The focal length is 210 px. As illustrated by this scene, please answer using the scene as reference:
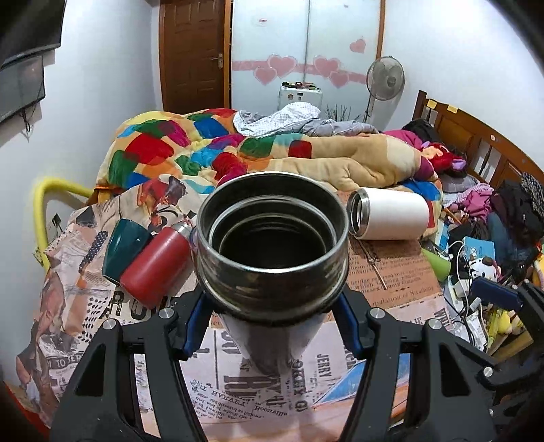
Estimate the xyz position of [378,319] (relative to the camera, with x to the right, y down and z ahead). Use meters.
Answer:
(0.041, 0.039, 0.067)

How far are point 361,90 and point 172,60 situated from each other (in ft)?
7.417

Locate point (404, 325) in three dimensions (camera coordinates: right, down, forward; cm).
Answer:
(5.3, 4.2, 6.4)

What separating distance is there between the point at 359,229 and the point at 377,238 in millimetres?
40

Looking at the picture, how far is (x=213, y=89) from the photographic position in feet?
7.136

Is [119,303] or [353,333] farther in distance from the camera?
[119,303]

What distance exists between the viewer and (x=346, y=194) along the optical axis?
1.852 ft

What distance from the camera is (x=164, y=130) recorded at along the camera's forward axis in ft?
2.191

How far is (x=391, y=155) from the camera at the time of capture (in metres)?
0.594

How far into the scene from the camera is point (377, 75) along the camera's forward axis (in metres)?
1.241

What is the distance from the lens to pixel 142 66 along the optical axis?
5.111 ft

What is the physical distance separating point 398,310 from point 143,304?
0.341 m

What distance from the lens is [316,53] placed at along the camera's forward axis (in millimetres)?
1526

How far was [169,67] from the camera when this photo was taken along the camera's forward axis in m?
1.861

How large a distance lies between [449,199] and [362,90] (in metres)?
1.615

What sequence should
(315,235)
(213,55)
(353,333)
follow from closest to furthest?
(353,333) → (315,235) → (213,55)

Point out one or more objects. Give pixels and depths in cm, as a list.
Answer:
- newspaper-print tablecloth (255, 390): 17.3 cm
- red flask (153, 265): 22.8 cm
- black steel-rimmed flask (272, 245): 12.0 cm
- teal cup (122, 248): 23.1 cm

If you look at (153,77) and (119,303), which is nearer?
(119,303)
